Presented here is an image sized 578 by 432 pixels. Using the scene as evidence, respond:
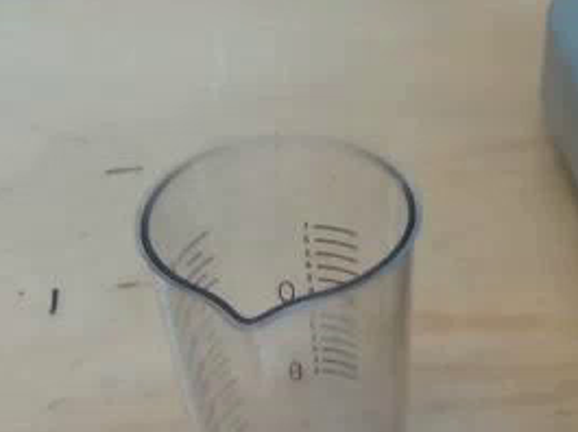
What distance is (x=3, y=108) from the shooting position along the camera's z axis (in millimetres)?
492

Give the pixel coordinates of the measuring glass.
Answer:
(282,385)

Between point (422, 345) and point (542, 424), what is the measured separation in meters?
0.045

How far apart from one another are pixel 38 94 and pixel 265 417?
0.284 metres

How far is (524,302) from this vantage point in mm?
386

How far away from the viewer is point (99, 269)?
16.15 inches

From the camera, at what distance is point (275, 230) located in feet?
0.891

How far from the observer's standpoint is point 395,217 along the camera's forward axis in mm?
247

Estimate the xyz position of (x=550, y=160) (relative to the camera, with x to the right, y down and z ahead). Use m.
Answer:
(0.088, -0.019, 0.444)

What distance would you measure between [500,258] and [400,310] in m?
0.168

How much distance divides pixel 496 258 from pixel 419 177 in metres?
0.050

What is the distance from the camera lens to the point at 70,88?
0.500 m

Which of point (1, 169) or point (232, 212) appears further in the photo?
point (1, 169)

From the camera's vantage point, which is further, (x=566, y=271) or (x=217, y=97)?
(x=217, y=97)

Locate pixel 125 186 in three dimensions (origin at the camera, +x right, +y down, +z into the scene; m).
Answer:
(-0.054, -0.010, 0.446)

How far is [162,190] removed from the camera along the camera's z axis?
252 mm

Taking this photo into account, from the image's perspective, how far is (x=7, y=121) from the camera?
484 millimetres

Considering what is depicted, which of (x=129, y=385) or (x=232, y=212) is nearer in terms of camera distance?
(x=232, y=212)
